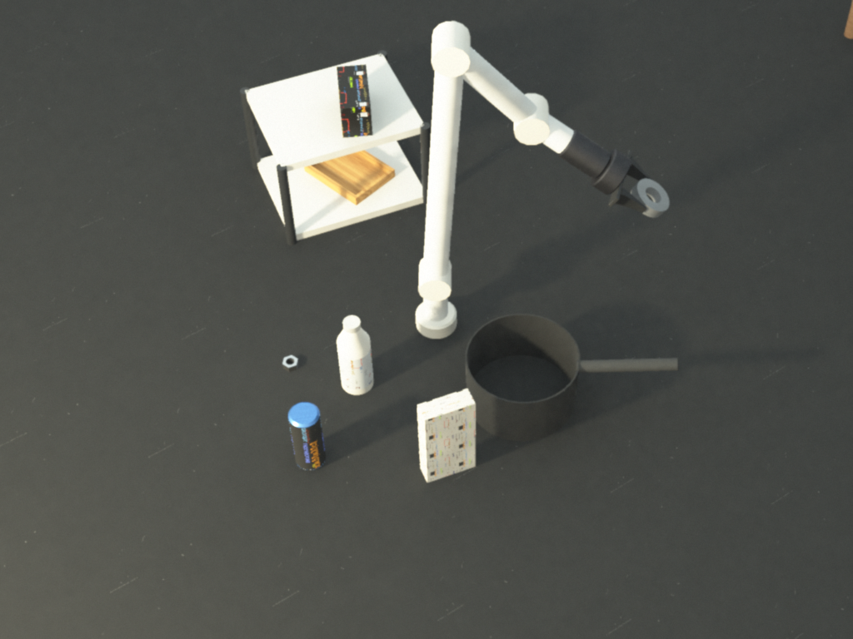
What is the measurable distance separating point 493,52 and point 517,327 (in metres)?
0.876

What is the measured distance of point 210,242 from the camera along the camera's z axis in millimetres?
2799

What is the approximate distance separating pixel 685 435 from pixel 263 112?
101.8cm

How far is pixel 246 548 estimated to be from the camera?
234.2 centimetres

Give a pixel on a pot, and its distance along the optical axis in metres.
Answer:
[532,373], 2.560 metres

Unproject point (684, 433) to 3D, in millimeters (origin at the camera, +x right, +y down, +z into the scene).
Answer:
(452, 201, 2470)

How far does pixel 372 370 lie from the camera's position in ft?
8.339

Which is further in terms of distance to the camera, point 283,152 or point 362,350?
point 283,152

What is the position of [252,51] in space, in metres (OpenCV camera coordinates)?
(-0.393, -0.607, 3.183)

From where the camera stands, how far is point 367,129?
2.674 metres

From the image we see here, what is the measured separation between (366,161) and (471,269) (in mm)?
357

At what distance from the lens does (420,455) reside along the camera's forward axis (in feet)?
7.889

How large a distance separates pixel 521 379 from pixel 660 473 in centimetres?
30.7

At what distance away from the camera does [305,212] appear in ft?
9.262

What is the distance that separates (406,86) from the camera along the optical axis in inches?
121.71

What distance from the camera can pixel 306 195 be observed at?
2854 millimetres

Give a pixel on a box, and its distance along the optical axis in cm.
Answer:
(446, 435), 233.4 cm
